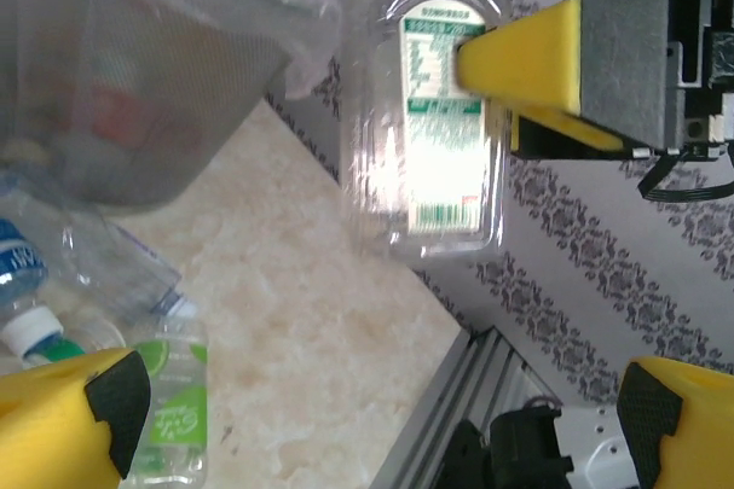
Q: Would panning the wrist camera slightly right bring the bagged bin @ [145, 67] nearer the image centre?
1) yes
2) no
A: 2
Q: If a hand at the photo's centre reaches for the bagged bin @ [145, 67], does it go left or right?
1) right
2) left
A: 2
